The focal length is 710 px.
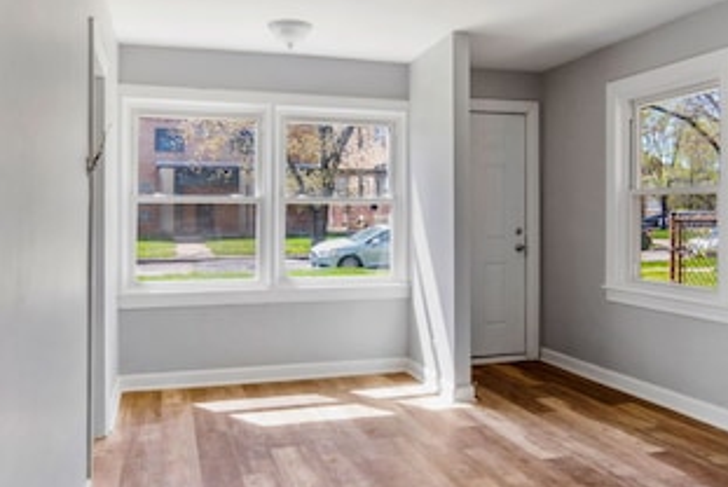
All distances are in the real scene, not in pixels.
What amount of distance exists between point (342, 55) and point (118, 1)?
171cm

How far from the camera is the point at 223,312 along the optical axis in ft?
16.7

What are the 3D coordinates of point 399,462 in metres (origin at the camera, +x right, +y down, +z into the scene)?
(0.18, 1.09, 3.46)

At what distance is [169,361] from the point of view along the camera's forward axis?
16.3ft

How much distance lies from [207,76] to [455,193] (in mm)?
1949

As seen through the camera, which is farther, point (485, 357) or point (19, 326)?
point (485, 357)

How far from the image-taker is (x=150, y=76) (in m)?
4.93

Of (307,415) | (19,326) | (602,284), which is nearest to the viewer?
(19,326)

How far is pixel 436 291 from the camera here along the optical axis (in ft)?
16.1

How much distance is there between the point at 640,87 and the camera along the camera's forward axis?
15.3 ft

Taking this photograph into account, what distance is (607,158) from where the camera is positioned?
4.98 meters

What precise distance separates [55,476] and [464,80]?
3.47 metres

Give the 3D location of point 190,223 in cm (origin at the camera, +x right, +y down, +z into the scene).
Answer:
(-124, -14, 508)

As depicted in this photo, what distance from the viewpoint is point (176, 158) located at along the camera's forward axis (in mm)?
5050

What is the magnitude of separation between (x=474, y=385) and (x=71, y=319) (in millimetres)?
3162

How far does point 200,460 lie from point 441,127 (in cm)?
264

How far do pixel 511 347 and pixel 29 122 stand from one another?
4.74 m

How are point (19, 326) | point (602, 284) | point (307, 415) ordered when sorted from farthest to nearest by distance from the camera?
1. point (602, 284)
2. point (307, 415)
3. point (19, 326)

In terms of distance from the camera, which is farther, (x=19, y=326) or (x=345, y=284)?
(x=345, y=284)

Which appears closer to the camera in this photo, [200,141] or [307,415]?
[307,415]

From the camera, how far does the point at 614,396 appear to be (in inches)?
185

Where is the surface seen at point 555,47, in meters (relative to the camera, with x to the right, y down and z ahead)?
(1.37, -1.39, 5.05)

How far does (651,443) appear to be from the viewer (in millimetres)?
3720
